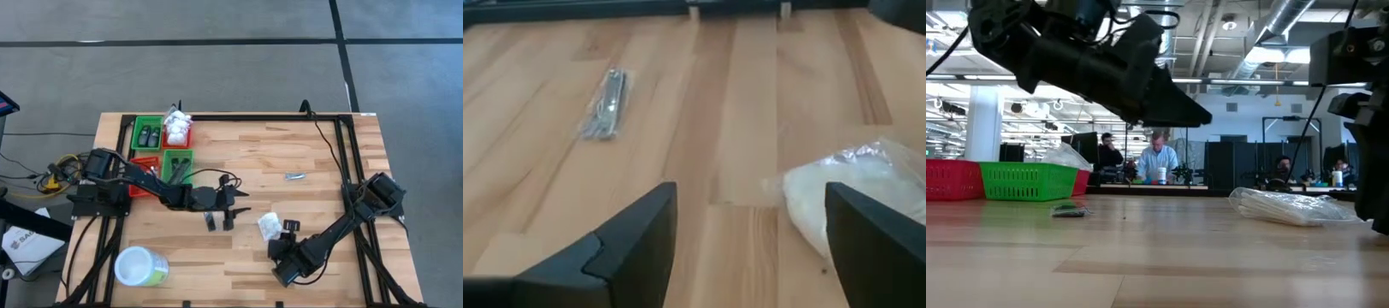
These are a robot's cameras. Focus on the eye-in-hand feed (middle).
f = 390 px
Query: How much do the fingers need to go left or right to get in line with the slim silver tube seen at (605, 105)? No need to be exact. Don't use digits.
Result: Eleven centimetres to the left
Query: Quick check: fingertips to the slim silver tube seen at (605, 105), along the approach axis, how far? No need to be exact. Don't use digits.
Result: Twenty-three centimetres
